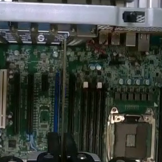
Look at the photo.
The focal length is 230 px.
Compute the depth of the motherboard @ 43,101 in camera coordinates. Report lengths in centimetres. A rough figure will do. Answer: 34 cm
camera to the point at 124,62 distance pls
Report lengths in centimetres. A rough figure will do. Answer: 36 cm
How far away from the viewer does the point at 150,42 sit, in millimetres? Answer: 370 mm
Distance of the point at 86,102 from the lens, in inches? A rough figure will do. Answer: 14 in
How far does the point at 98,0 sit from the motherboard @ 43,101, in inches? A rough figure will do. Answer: 7 in
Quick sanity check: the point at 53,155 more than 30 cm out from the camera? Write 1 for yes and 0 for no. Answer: 0
